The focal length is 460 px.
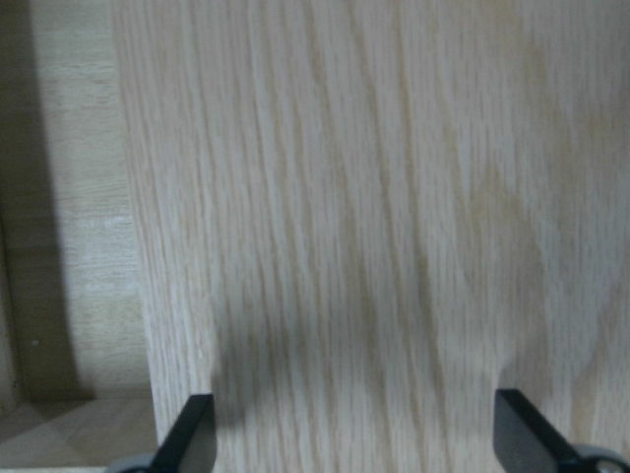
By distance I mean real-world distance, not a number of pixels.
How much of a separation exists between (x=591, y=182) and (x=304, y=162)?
0.092m

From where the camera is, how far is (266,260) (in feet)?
0.512

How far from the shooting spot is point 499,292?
0.151 meters

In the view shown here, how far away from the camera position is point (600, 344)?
154 mm

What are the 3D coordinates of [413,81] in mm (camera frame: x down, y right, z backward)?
(-50, 31, -145)

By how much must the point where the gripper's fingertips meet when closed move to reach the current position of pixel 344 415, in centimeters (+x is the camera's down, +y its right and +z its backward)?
(0.5, -0.2, -0.1)

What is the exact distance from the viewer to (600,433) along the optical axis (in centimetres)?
15.8

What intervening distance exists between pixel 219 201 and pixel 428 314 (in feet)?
0.263

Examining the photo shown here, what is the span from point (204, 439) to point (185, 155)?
0.294ft

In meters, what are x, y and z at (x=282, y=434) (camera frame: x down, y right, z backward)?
(0.070, -0.012, -0.162)

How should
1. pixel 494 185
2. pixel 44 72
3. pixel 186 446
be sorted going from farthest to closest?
pixel 44 72 → pixel 494 185 → pixel 186 446

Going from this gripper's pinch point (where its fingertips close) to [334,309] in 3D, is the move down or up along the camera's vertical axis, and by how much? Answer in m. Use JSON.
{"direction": "up", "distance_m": 0.034}

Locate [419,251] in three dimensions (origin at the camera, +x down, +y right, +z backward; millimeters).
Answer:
(5, 34, -151)

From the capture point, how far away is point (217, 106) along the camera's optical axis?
0.148 metres

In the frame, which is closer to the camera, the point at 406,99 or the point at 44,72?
the point at 406,99

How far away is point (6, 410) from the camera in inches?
10.09

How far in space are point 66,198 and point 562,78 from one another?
240 mm

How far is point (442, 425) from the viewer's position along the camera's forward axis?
0.160 m

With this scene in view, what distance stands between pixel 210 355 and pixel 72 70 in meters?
0.178

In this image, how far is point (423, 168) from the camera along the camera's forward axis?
14.8cm

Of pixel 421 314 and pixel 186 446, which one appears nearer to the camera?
pixel 186 446

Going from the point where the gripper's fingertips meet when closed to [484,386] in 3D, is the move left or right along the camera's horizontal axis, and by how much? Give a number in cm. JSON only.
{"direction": "right", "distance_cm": 4.6}

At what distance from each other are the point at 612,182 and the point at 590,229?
16 millimetres

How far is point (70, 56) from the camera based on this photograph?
0.241m

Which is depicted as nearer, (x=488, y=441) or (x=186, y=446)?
(x=186, y=446)

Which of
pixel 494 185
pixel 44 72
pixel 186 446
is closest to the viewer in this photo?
pixel 186 446

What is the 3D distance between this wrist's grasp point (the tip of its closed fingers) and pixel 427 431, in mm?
29
